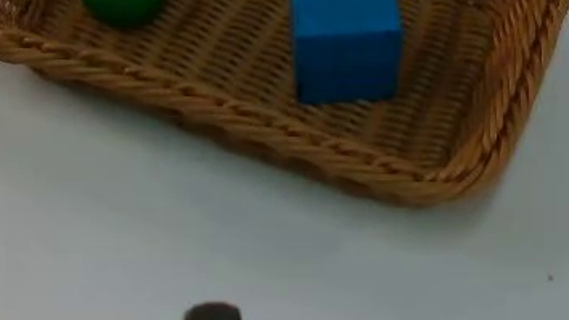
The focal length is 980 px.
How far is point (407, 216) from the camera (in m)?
0.467
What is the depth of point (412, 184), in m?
0.404
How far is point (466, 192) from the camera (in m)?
0.406
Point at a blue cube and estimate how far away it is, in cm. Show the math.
Pixel: (346, 21)
Edges: (292, 33), (400, 28)
Apparent size = √((400 - 292)² + (33 - 28)²) = 108 px
Physical size ≈ 5.0 cm
Depth = focal length × physical size / apparent size = 980 × 5.0 / 108 = 45.4 cm
